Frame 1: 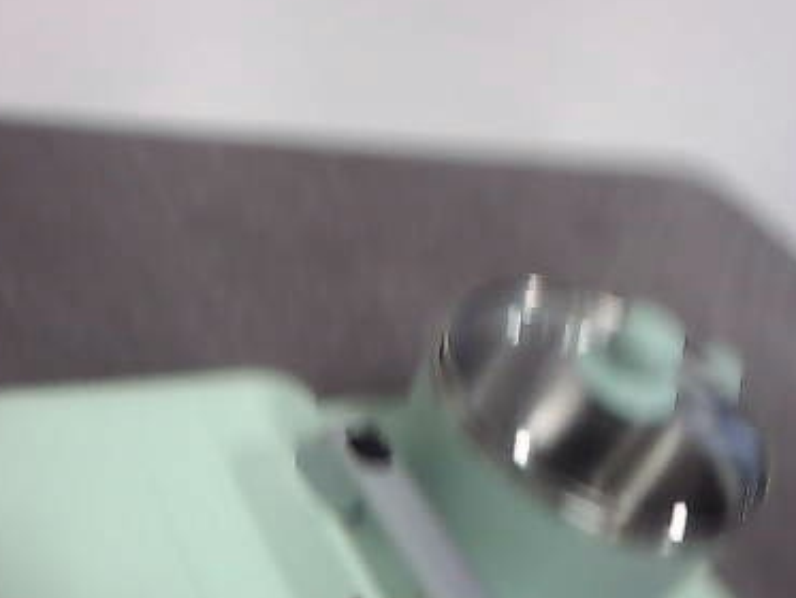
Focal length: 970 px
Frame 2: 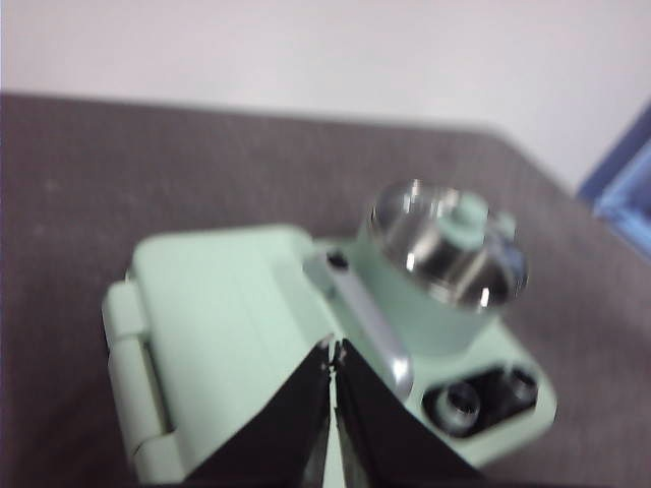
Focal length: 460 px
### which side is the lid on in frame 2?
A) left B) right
B)

